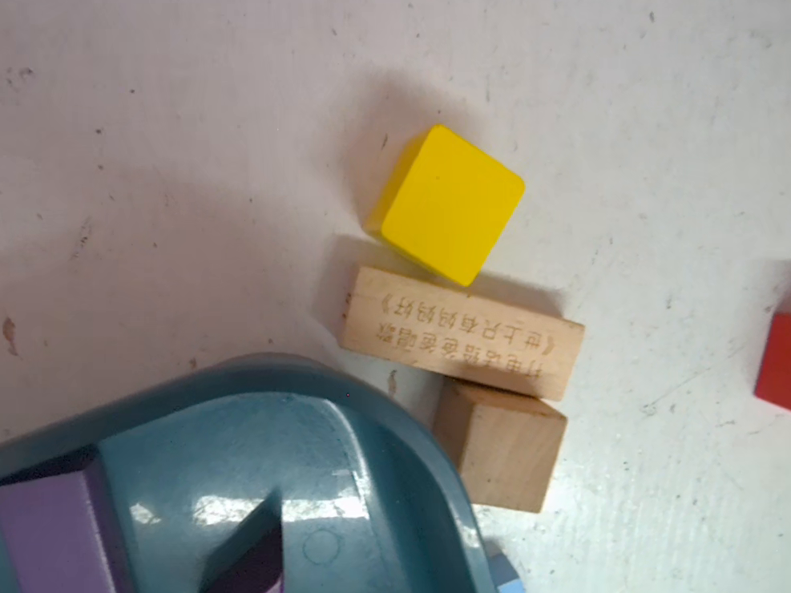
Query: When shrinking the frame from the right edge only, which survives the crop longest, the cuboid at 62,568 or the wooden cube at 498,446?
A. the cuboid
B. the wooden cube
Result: A. the cuboid
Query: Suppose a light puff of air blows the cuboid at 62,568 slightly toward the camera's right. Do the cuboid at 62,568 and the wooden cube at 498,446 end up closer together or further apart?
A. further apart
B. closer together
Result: B. closer together
